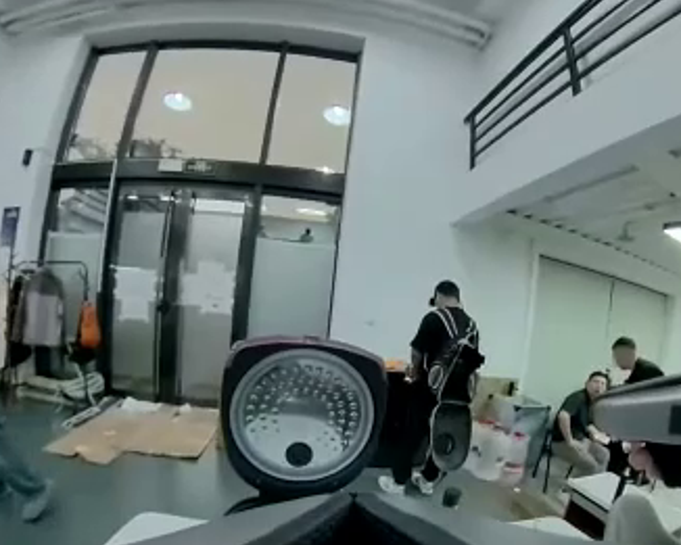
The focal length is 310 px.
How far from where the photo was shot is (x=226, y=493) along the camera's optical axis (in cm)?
166.1

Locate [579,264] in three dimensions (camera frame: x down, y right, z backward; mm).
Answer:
(-229, 3107, -3562)

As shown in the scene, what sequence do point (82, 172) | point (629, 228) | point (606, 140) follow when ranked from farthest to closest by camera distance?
point (82, 172), point (629, 228), point (606, 140)

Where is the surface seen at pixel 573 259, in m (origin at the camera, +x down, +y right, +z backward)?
(-0.274, 2.987, -3.551)

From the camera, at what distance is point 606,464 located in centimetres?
197.0

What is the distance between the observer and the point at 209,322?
10.343 feet

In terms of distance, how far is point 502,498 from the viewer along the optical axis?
6.369 ft

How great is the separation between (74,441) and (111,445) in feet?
1.104

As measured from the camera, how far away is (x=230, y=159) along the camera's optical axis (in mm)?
3375

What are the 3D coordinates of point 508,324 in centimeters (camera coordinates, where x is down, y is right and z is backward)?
(54.8, 193.7, -331.8)

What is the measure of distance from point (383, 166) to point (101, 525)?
3746 mm

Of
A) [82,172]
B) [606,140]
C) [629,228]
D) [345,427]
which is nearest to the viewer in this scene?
[345,427]

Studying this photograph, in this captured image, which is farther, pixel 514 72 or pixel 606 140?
pixel 514 72

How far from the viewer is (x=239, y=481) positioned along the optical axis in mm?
1835

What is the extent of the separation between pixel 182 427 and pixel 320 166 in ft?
9.925

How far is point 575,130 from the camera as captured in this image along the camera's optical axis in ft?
5.624

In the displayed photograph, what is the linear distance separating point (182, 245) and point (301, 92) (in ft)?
7.221

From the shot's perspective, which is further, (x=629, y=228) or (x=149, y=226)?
(x=149, y=226)

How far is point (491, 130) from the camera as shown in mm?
3021

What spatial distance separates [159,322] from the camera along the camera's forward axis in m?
3.062

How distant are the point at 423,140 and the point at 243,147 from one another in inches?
76.66

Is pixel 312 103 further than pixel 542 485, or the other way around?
pixel 312 103

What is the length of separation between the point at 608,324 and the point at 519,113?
3.278 metres
